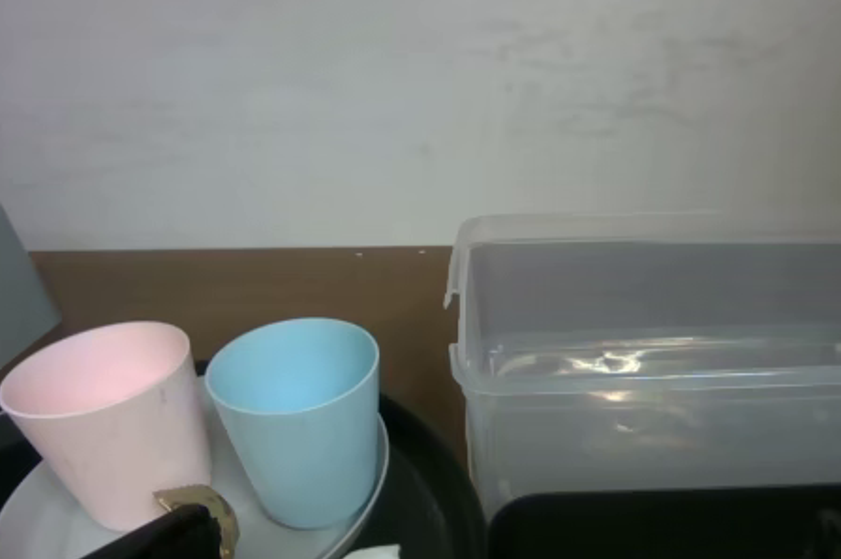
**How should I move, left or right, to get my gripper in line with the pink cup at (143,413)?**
The answer is left.

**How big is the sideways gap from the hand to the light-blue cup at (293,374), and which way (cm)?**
11.3 centimeters left.

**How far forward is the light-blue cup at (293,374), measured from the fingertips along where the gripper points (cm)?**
Still 20.6 centimeters.

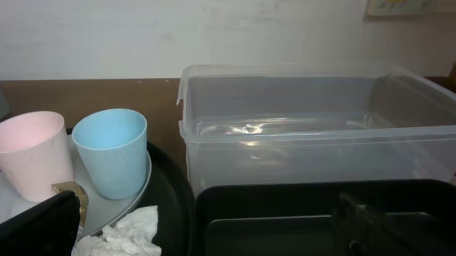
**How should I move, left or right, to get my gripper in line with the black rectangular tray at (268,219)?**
The answer is right.

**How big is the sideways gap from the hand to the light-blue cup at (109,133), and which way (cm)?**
11.5 centimeters left.

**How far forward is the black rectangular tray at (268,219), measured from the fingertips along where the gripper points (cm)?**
Still 13.9 centimeters.

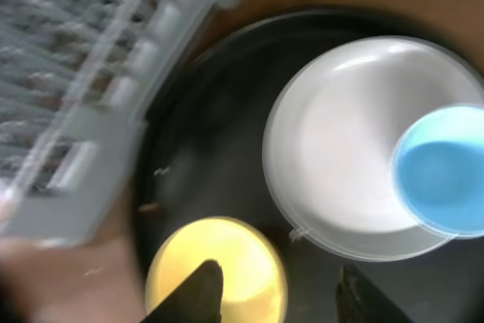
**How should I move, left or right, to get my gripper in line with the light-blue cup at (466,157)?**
The answer is right.

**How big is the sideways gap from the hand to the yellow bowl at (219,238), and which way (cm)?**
5.6 centimeters left.

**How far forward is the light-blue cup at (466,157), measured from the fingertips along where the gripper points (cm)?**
Still 15.7 centimeters.

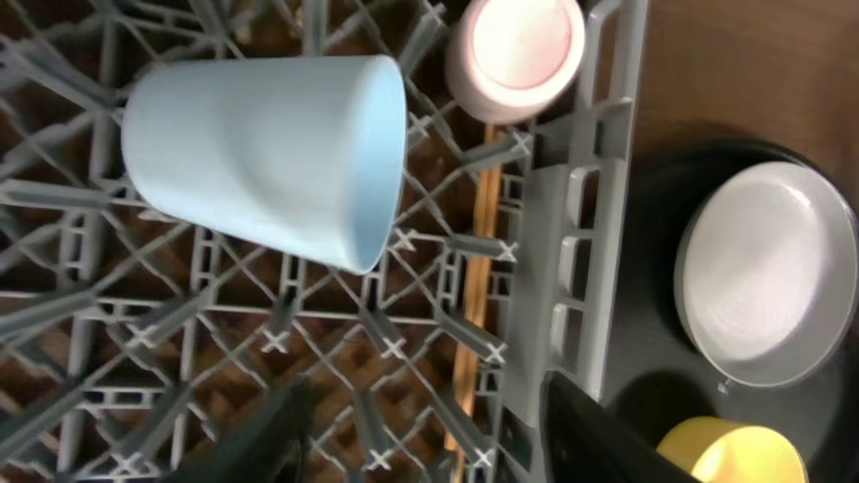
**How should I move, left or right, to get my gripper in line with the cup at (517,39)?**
The answer is right.

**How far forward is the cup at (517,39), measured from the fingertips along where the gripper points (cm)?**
Still 14.6 centimeters.

